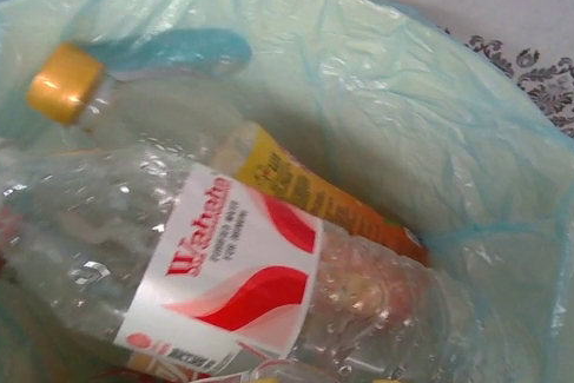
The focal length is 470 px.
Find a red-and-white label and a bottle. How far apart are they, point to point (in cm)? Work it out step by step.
Red-and-white label: at (223, 296), depth ≈ 13.4 cm
Bottle: at (163, 258), depth ≈ 13.2 cm
Offset in the image plane ≈ 2.0 cm
Depth offset = 13.4 - 13.2 = 0.2 cm
Distance = √(offset in the image plane² + depth offset²) = √(2.0² + 0.2²) = 2.0 cm
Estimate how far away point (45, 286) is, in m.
0.135
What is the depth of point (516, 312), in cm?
20.6
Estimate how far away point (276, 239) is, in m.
0.148
